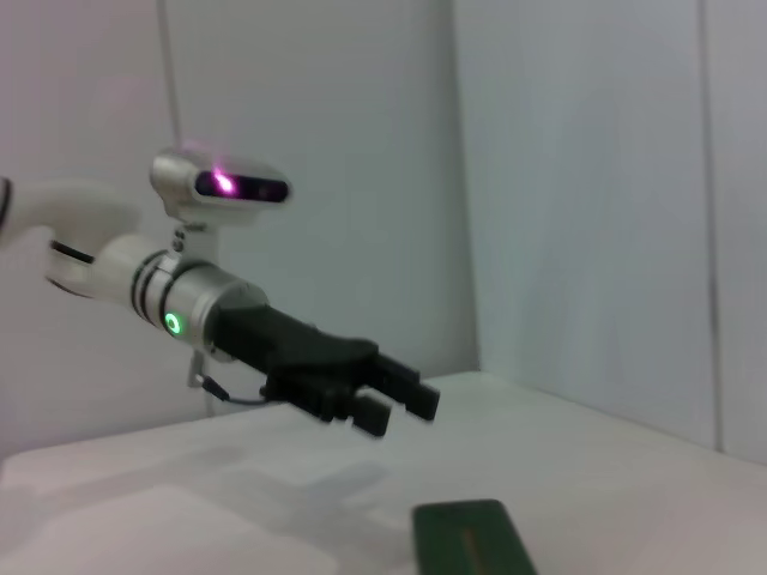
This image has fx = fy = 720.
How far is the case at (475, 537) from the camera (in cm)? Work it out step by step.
Real size ≈ 7.0 cm
Endpoints: (414, 537), (519, 537)
Size in the image = 519 - 414 = 105 px
Depth = focal length × real size / size in the image = 720 × 7.0 / 105 = 48.0 cm
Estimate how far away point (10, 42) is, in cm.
70.1
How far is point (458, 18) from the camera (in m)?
0.913
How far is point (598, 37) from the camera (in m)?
0.715
